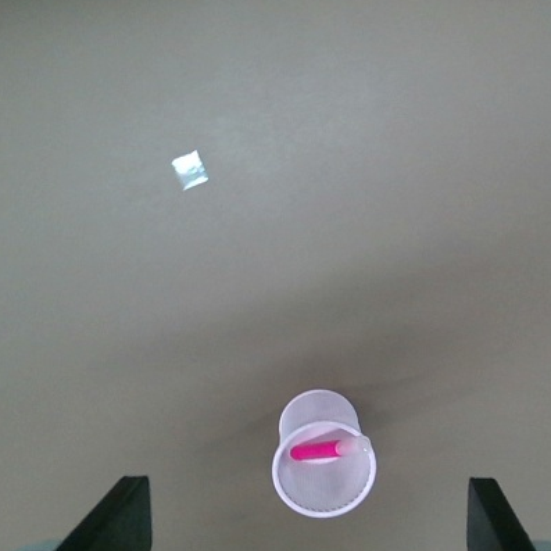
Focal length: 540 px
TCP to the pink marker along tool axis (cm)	29.0
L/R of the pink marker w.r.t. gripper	right
